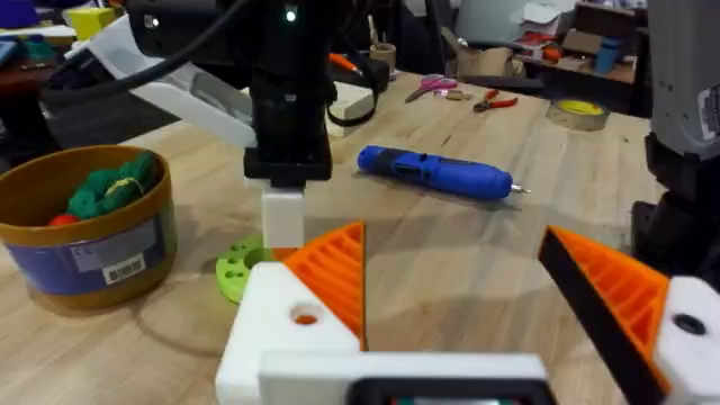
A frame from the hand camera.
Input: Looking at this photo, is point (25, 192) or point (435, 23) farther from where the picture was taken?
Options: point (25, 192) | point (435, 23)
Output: point (435, 23)
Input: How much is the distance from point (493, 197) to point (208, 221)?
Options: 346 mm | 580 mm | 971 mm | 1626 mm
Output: 346 mm
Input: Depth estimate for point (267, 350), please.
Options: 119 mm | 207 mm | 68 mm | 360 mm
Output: 119 mm
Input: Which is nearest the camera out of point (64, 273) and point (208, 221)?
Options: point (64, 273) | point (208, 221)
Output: point (64, 273)
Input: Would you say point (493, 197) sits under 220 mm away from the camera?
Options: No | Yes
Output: No
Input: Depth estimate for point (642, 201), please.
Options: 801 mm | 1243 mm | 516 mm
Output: 516 mm
